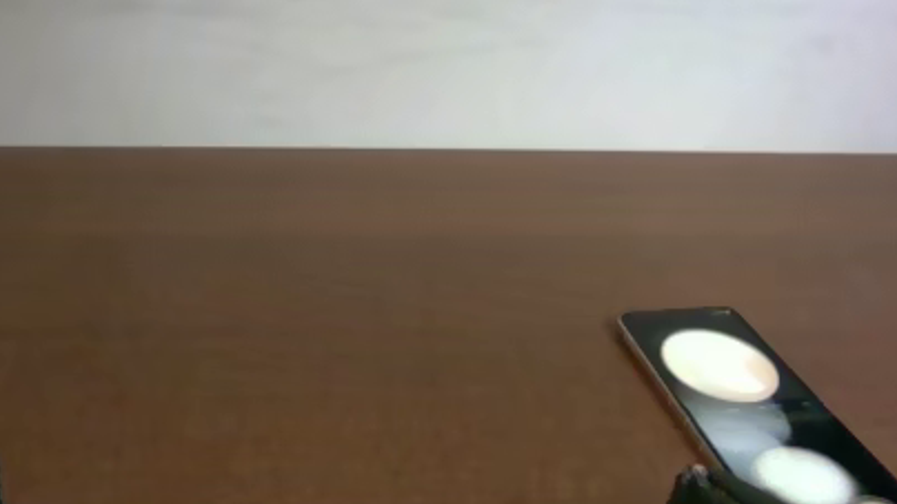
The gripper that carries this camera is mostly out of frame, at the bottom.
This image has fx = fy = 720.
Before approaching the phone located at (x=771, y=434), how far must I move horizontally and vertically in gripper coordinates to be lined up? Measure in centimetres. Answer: right: 19.8 centimetres; down: 15.5 centimetres
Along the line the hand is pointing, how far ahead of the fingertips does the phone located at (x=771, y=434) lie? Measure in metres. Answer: 0.193 metres
